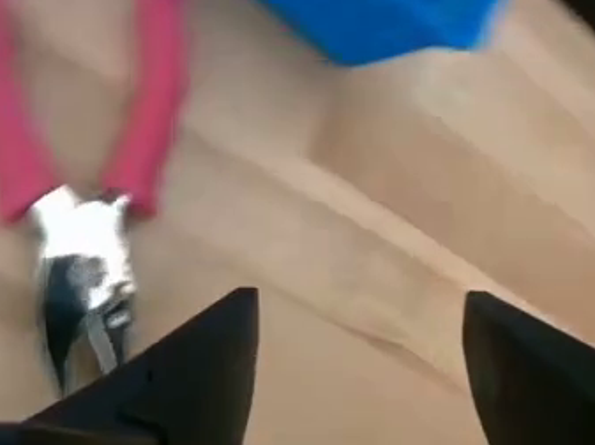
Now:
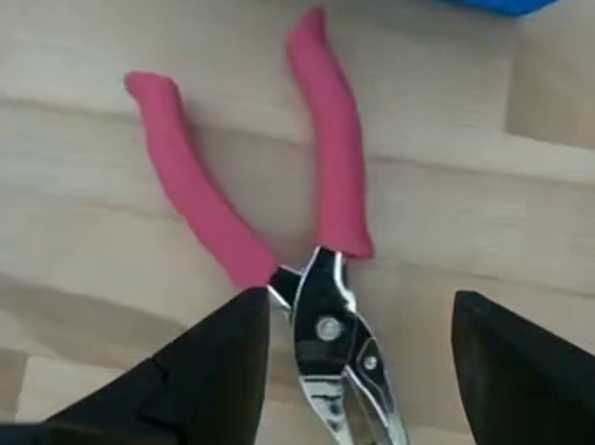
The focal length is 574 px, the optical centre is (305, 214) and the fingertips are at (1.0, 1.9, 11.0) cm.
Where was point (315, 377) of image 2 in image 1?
[54, 320]
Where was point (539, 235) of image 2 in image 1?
[304, 252]
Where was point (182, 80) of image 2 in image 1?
out of view
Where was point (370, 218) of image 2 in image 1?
[163, 180]
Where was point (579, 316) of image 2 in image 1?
[323, 338]
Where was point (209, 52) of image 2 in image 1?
out of view
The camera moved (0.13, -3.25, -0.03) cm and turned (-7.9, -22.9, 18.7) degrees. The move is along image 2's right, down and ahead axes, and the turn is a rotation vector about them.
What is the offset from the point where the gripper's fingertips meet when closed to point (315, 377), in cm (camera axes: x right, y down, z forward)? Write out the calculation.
Match in image 1: (54, 320)
Lens distortion: small
Corrected for the turn = (54, 320) rotated by (7.9, 22.9, -18.7) degrees = (326, 267)
Shift in y = 267 - 377 = -110 px
Pixels from centre = 267 - 214 = 53 px
Depth = (focal length × move down - pixels from centre × move ahead) / shift = (574 × (-3.25) - 53 × (-0.03)) / (-110) = (-1865.5 - (-1.59)) / (-110) = -1863.91 / (-110) = 16.9 cm
Right of the camera = (x - centre x) × depth / focal length = (315 - 305) × 16.9 / 574 = 0.3 cm
Down from the camera = (y - centre y) × depth / focal length = (377 - 214) × 16.9 / 574 = 4.8 cm
Offset = (right, down, depth) - fingertips = (0.3, 4.8, 16.9) - (1.0, 1.9, 11.0) = (-0.7, 2.9, 5.9) cm
If I closed now, would that point be between the fingertips? no
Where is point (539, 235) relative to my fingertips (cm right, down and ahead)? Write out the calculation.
Match in image 1: (304, 252)
Lens distortion: small
Corrected for the turn = (304, 252) rotated by (7.9, 22.9, -18.7) degrees = (543, 131)
Shift in y = 131 - 235 = -104 px
Pixels from centre = 131 - 214 = -83 px
Depth = (focal length × move down - pixels from centre × move ahead) / shift = (574 × (-3.25) - (-83) × (-0.03)) / (-104) = (-1865.5 - 2.49) / (-104) = -1867.99 / (-104) = 18.0 cm
Right of the camera = (x - centre x) × depth / focal length = (539 - 305) × 18.0 / 574 = 7.3 cm
Down from the camera = (y - centre y) × depth / focal length = (235 - 214) × 18.0 / 574 = 0.7 cm
Offset = (right, down, depth) - fingertips = (7.3, 0.7, 18.0) - (1.0, 1.9, 11.0) = (6.3, -1.2, 7.0) cm
If I closed now, would that point be between the fingertips? no
